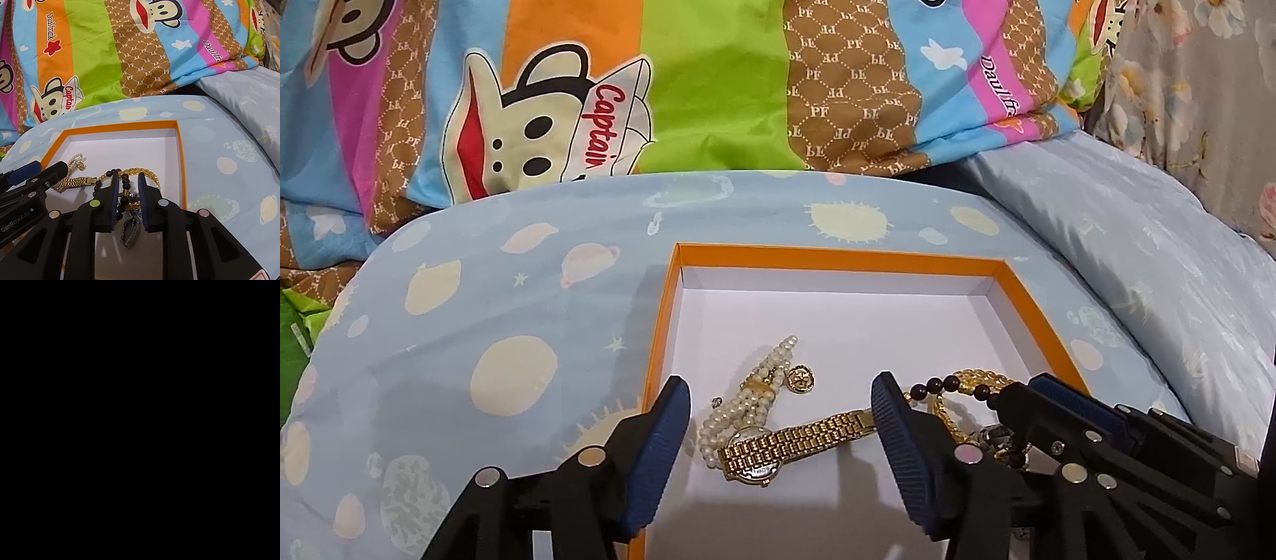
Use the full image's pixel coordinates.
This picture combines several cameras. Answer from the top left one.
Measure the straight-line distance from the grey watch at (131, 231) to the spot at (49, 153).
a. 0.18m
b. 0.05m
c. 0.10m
a
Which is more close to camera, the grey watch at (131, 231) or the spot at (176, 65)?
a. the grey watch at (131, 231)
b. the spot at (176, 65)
a
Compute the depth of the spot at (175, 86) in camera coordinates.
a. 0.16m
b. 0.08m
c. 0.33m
c
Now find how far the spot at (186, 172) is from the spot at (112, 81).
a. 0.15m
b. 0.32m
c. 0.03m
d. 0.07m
b
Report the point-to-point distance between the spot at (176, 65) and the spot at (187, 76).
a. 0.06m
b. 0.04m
b
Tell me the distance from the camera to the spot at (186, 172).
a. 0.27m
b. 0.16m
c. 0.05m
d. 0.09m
b
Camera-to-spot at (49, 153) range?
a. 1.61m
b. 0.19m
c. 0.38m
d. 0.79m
b
